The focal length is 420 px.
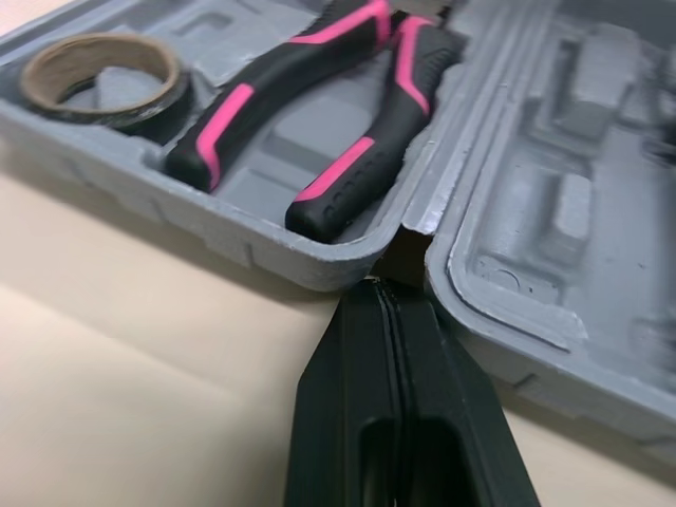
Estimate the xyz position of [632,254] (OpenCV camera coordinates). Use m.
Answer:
(0.072, 0.000, 0.102)

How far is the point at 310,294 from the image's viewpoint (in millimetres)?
92

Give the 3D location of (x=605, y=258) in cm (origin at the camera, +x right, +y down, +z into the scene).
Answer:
(6.4, 0.1, 10.1)

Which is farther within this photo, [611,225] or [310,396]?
[611,225]

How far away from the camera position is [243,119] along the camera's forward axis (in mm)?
106

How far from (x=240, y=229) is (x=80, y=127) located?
0.157 feet

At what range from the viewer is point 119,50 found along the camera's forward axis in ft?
0.379

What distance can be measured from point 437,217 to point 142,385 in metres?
0.068

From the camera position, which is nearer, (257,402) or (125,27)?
(257,402)

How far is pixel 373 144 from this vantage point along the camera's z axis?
100mm

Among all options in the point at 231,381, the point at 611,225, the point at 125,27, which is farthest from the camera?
the point at 125,27

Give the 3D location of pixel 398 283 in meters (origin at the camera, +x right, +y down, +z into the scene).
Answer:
(0.011, 0.006, 0.080)

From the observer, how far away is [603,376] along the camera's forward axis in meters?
0.070

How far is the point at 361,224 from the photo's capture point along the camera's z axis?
0.096 m

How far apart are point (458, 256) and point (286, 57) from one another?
0.073 m

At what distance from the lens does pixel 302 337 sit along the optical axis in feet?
0.286

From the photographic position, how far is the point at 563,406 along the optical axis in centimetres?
7.8

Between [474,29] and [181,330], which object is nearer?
[181,330]

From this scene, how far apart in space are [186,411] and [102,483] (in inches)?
0.67

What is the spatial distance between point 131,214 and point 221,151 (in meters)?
0.026

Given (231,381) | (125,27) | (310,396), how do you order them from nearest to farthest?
(310,396) < (231,381) < (125,27)

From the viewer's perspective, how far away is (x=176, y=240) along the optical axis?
3.83 inches

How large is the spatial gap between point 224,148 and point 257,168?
0.037 feet
